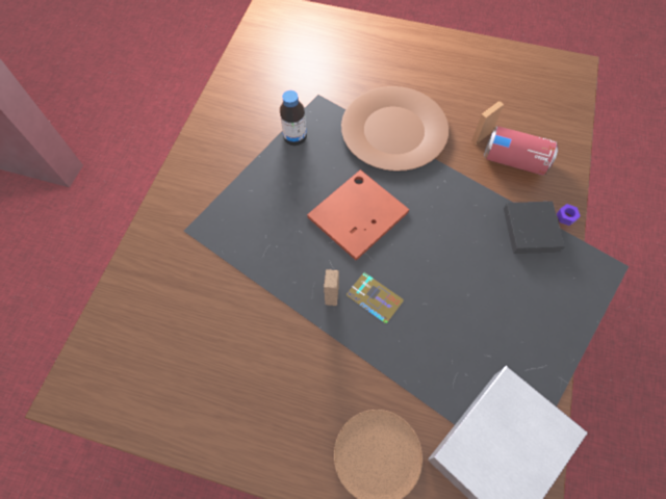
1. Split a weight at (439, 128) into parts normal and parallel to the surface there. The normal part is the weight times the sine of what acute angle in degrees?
approx. 79°
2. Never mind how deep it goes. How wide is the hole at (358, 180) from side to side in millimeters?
approx. 20 mm
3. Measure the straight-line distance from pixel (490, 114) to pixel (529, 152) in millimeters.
approx. 101 mm
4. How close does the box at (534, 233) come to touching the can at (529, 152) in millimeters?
approx. 60 mm
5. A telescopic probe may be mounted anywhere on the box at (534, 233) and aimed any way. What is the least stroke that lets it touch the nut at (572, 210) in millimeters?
approx. 13 mm
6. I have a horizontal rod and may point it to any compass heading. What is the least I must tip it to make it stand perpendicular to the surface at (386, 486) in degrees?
approx. 90°
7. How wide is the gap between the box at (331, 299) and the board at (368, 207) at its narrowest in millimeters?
approx. 64 mm
